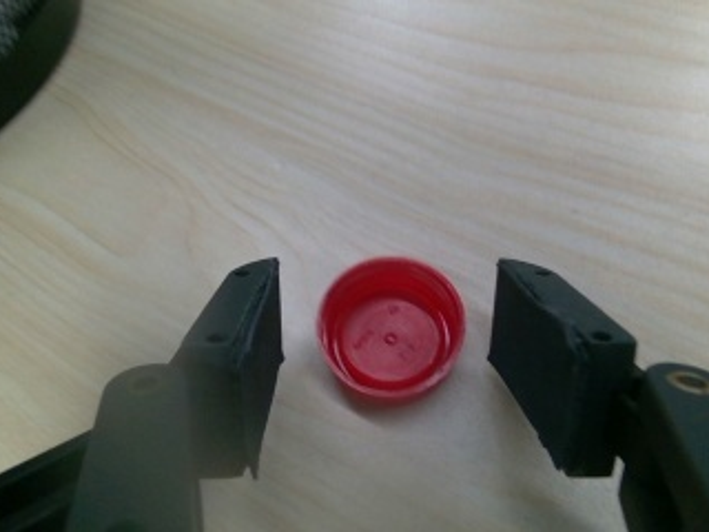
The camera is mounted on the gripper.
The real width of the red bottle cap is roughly 1.1 inches.
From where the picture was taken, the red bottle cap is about 3.9 inches away.
